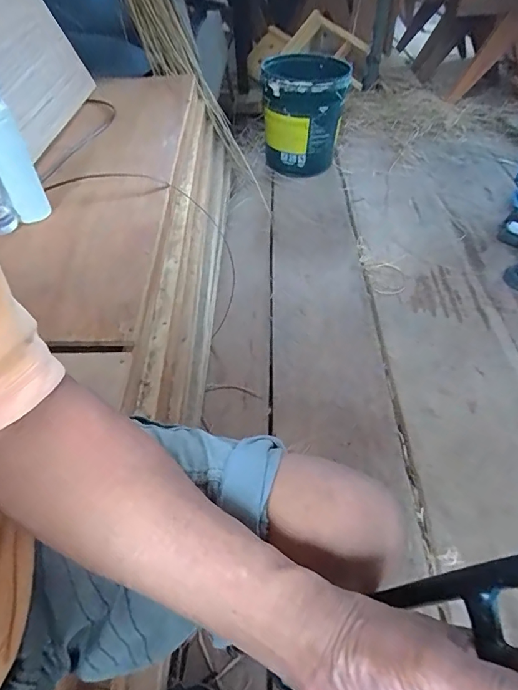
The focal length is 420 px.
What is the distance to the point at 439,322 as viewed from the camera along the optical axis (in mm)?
1051

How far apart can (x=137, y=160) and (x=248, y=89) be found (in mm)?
1439

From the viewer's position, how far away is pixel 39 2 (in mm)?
1131

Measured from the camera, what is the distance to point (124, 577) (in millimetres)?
234

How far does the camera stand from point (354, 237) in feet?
4.299

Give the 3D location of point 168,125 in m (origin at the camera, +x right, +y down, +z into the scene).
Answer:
(-0.234, -0.566, 1.078)

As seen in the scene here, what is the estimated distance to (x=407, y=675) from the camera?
0.169 m

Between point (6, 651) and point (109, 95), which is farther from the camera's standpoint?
point (109, 95)

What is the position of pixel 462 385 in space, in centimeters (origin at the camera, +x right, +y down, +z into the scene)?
(44.0, 8.8, 90.2)

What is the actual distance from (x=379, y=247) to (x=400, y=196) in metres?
0.327

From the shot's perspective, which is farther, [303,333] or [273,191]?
[273,191]

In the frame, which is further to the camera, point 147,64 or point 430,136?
point 430,136

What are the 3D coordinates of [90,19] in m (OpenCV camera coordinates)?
(-0.503, -0.971, 1.244)

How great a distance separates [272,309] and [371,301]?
266mm

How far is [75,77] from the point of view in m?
1.184

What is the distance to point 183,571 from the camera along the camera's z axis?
0.223m

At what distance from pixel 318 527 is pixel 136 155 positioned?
1.040 metres

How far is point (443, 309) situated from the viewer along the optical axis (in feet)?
3.521

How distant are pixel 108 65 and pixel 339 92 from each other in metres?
0.727

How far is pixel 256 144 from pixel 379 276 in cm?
104.3

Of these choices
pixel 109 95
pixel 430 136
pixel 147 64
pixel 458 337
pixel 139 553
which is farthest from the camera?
pixel 430 136

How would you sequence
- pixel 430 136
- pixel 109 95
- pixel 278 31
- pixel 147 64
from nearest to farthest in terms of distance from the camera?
pixel 109 95, pixel 147 64, pixel 430 136, pixel 278 31

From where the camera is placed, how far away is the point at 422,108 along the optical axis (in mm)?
1862
